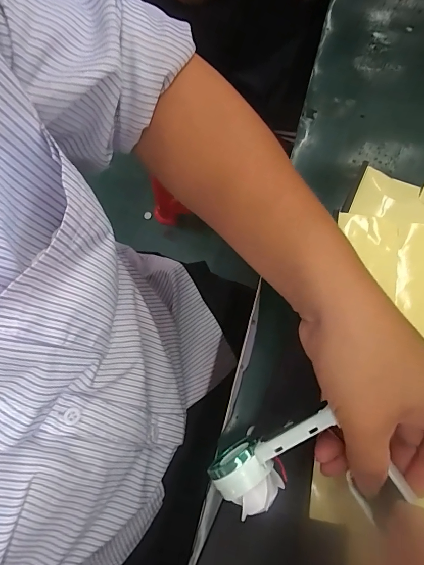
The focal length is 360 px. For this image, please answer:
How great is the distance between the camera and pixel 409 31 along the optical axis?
36.4 cm

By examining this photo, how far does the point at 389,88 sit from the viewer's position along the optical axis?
355 mm

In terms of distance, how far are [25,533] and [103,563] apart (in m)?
0.181

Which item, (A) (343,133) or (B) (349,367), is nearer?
(B) (349,367)

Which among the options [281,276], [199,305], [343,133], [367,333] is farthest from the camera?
[199,305]

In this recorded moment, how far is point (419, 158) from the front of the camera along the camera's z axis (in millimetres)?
318

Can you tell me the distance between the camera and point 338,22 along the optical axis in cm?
36.2

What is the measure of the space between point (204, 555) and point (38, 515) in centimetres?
11.7

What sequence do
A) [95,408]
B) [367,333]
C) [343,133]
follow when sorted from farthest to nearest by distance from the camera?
[343,133]
[95,408]
[367,333]

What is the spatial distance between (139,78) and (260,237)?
124 mm

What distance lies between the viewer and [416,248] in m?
0.289

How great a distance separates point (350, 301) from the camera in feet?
0.608

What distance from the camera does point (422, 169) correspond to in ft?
1.032

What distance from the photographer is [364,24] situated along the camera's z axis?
1.166ft

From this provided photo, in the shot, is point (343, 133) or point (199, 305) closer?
point (343, 133)

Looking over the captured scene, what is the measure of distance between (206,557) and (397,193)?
320 mm

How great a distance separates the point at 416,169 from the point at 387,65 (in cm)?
12.2

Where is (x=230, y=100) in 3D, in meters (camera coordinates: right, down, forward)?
(0.014, -0.128, 0.247)

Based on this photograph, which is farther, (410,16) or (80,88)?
(410,16)

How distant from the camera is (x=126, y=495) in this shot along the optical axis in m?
0.308

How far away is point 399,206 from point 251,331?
0.167 metres

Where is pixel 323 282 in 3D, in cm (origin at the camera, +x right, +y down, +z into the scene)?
(6.0, 0.0, 19.1)

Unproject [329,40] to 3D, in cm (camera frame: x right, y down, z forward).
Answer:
(12.4, -25.5, 36.0)
